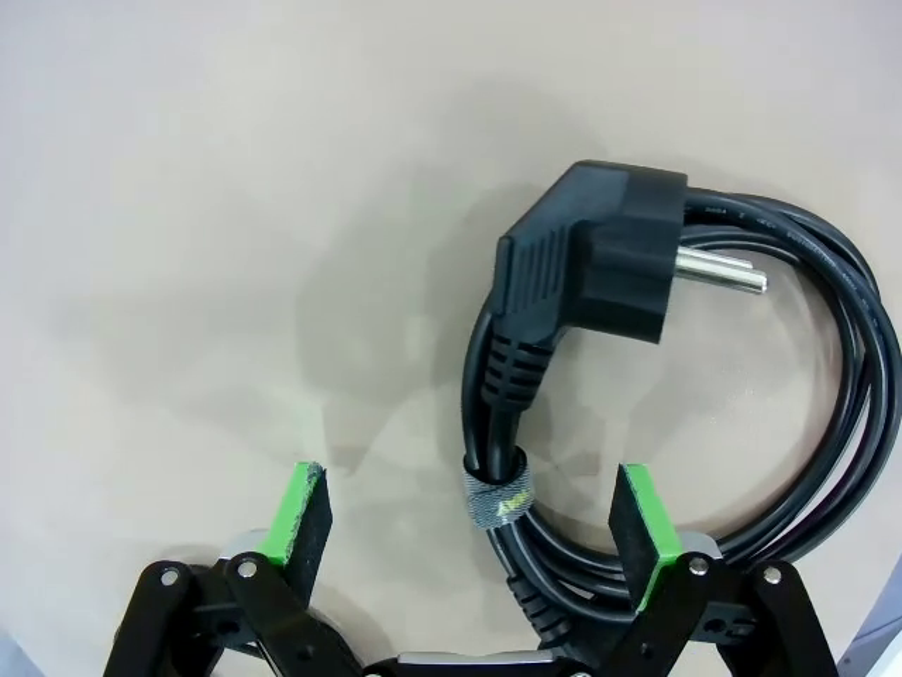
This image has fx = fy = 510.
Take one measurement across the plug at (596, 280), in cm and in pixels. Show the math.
True size ≈ 3.5 cm
Endpoints: (551, 188), (623, 335)
Apparent size = √((623 - 551)² + (335 - 188)²) = 164 px
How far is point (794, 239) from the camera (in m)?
0.110
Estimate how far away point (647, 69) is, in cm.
11.0
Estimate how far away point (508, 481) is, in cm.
13.2
